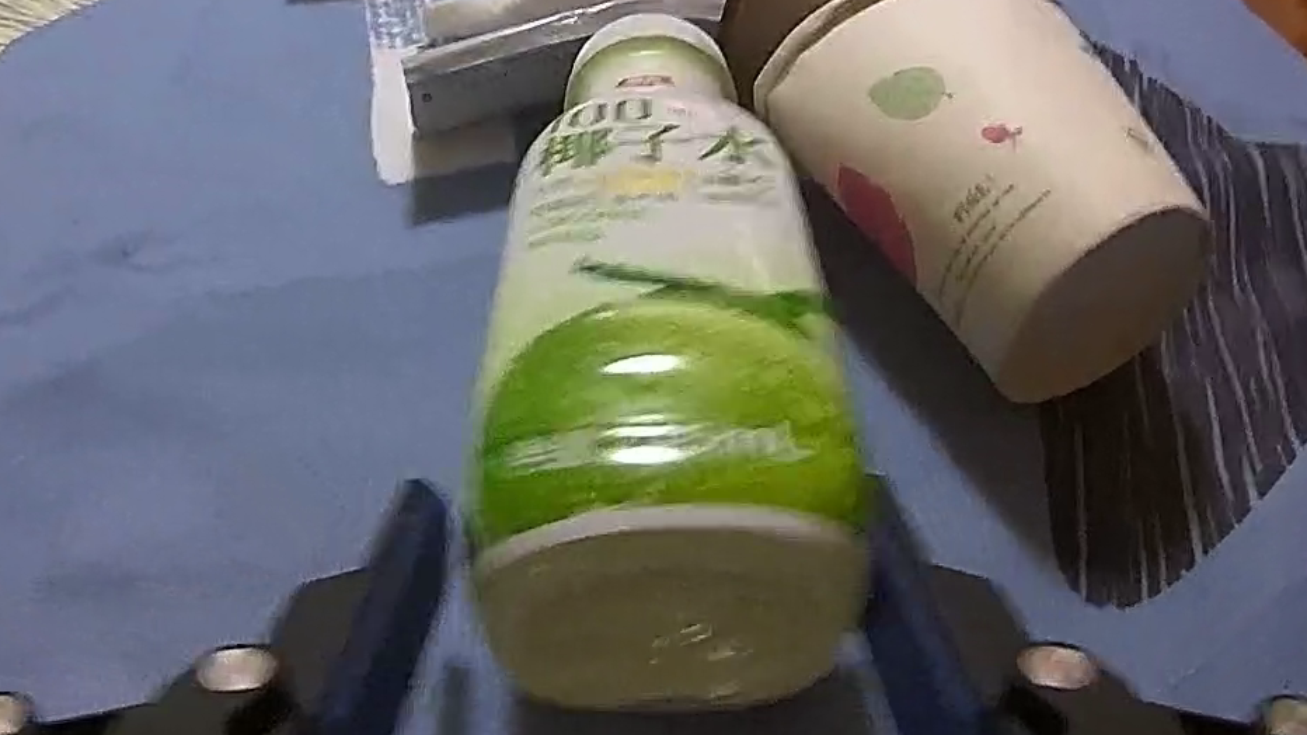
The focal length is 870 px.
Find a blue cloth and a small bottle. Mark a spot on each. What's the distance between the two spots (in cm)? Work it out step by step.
Blue cloth: at (115, 358), depth ≈ 17.7 cm
Small bottle: at (668, 479), depth ≈ 8.8 cm
Gap across the image ≈ 12.5 cm
Depth gap = 17.7 − 8.8 = 8.9 cm
Total distance = √(gap across the image² + depth gap²) = √(12.5² + 8.9²) = 15.3 cm
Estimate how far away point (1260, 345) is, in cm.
17.0
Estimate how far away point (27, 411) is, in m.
0.17
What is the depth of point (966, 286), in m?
0.14
